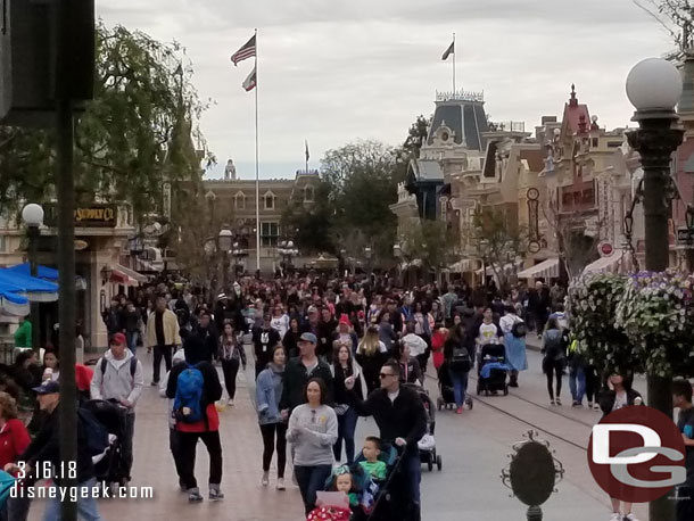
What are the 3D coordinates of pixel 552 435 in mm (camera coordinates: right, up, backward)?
(2862, -2434, -20359)

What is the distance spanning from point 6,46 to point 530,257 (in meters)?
65.0

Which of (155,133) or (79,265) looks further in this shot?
(79,265)

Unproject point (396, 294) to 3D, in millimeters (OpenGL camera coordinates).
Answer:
(1492, -1012, -44031)

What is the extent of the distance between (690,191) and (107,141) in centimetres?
2374

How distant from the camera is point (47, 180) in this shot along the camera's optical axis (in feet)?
84.7

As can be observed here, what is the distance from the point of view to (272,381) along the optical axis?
15758 mm

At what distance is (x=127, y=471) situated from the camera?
15.5 m

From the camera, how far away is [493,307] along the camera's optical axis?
109 ft

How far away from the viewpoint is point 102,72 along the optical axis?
91.2 ft

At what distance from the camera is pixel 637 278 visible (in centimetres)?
791

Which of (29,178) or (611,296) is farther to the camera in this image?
(29,178)

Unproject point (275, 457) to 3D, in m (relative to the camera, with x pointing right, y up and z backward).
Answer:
(-0.88, -2.43, -18.02)

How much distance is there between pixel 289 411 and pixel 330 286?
49.7m

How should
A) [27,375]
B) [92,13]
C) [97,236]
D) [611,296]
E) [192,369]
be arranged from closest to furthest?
[92,13] < [611,296] < [192,369] < [27,375] < [97,236]

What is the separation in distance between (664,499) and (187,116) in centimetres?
2259

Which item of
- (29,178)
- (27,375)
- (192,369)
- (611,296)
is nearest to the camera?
(611,296)

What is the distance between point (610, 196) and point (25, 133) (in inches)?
1355

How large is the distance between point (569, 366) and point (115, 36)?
10717 mm

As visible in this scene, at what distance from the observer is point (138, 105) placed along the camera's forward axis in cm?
2759

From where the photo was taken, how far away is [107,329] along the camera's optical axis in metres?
39.5

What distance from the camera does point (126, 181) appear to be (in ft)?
91.5
